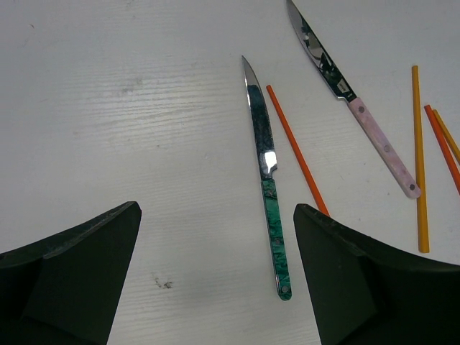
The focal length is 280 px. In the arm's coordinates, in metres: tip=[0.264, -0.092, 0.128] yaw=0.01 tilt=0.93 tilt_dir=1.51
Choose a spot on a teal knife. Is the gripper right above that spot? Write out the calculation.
Teal knife: pixel (267, 180)
Going straight down, the gripper lands at: (209, 200)
Gap right in the image ≈ 0.054 m
Gap up in the image ≈ 0.019 m
Image right, in the arm's axes = (cos(yaw), sin(yaw)) = (cos(0.01), sin(0.01)) = (1.000, 0.010)
Image up, in the arm's axes = (-sin(yaw), cos(yaw)) = (-0.010, 1.000)
Move = gap right × image right + gap up × image up = 0.054 × (1.000, 0.010) + 0.019 × (-0.010, 1.000) = (0.054, 0.020) m
Goal = tip + move = (0.264, -0.092) + (0.054, 0.020) = (0.318, -0.072) m
Distance to move = √(0.054² + 0.020²) = 0.058 m
Lined up (within 0.02 m)? 0.058 ≥ 0.02, so no
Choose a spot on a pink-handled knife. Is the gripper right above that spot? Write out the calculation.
Pink-handled knife: pixel (356, 108)
Going straight down, the gripper lands at: (209, 200)
Gap right in the image ≈ 0.142 m
Gap up in the image ≈ 0.091 m
Image right, in the arm's axes = (cos(yaw), sin(yaw)) = (cos(0.01), sin(0.01)) = (1.000, 0.010)
Image up, in the arm's axes = (-sin(yaw), cos(yaw)) = (-0.010, 1.000)
Move = gap right × image right + gap up × image up = 0.142 × (1.000, 0.010) + 0.091 × (-0.010, 1.000) = (0.141, 0.092) m
Goal = tip + move = (0.264, -0.092) + (0.141, 0.092) = (0.405, 0.000) m
Distance to move = √(0.141² + 0.092²) = 0.168 m
Lined up (within 0.02 m)? 0.168 ≥ 0.02, so no
